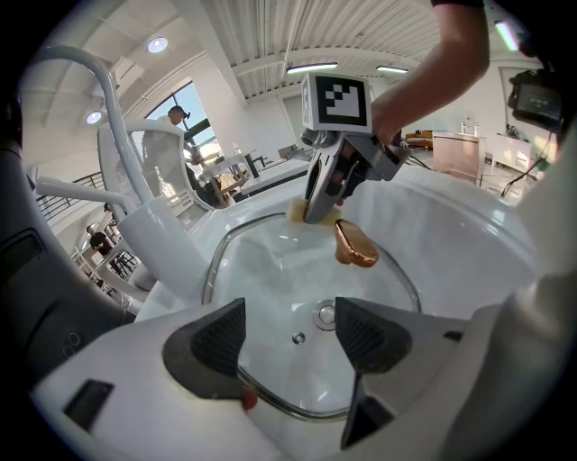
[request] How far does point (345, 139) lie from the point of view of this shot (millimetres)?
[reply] ~118 mm
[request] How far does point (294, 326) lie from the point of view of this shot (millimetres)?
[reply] ~215 mm
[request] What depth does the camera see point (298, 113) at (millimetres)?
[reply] ~3648 mm
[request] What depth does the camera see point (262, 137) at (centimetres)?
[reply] ~381.1 cm
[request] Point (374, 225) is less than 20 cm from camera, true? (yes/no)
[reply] no
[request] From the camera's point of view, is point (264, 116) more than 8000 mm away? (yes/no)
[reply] no
